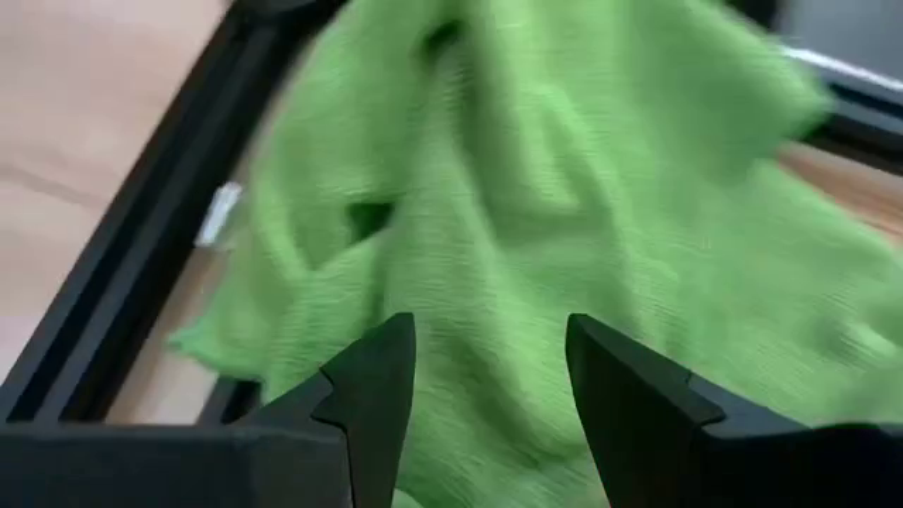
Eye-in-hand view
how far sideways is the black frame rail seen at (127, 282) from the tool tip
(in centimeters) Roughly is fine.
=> Best guess: 12 centimeters to the left.
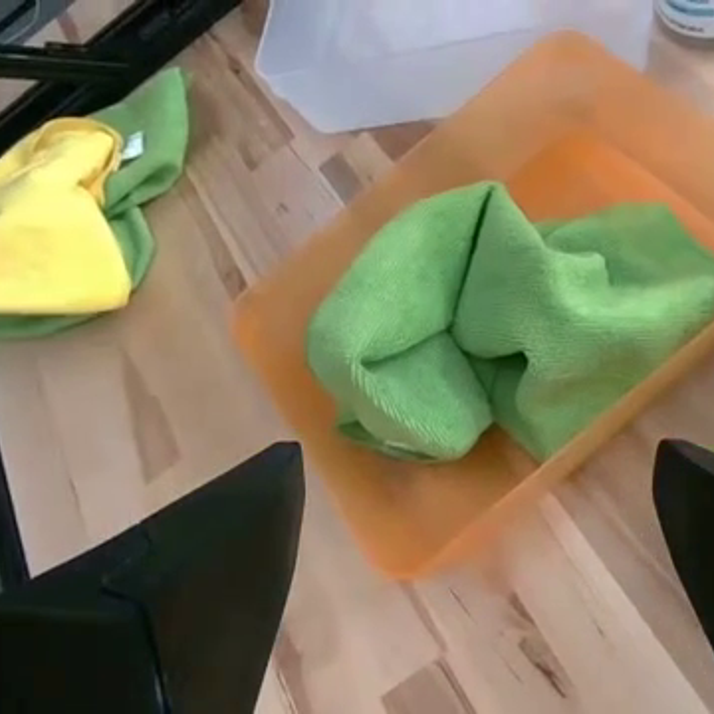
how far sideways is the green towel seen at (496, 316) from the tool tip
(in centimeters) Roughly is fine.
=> Best guess: 2 centimeters to the right.
